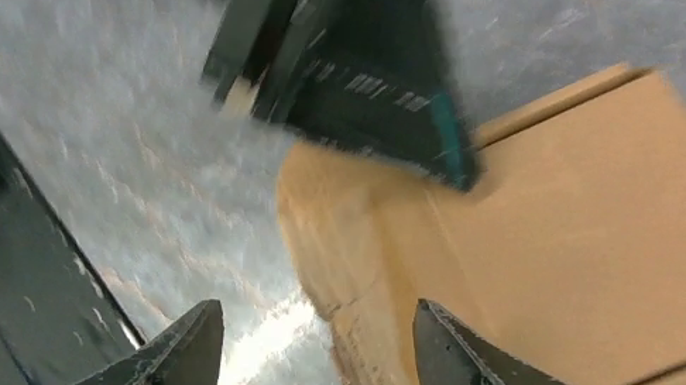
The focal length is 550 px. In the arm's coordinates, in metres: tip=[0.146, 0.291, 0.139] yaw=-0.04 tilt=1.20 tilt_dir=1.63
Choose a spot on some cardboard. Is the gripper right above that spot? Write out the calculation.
Cardboard: at (611, 254)
Going straight down, the gripper lands at: (352, 341)
Offset right in the picture: about 0.091 m
Offset up in the picture: about 0.026 m
Picture right, in the arm's axes = (cos(yaw), sin(yaw)) = (cos(-0.04), sin(-0.04)) = (0.999, -0.040)
Picture up, in the arm's axes = (-sin(yaw), cos(yaw)) = (0.040, 0.999)
Move = offset right * picture right + offset up * picture up = 0.091 * (0.999, -0.040) + 0.026 * (0.040, 0.999) = (0.092, 0.022) m
New position = tip + move = (0.146, 0.291) + (0.092, 0.022) = (0.238, 0.313) m
Length of the move = sqrt(0.092^2 + 0.022^2) = 0.095 m
Lined up (within 0.02 m)? 0.095 >= 0.02, so no
